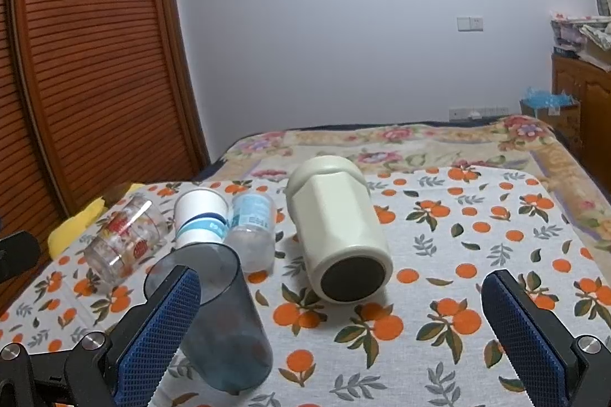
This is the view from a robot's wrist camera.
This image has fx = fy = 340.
I'm curious how wide the cream cup located at (339, 234) is. I need it in centimeters.
7.0 centimeters
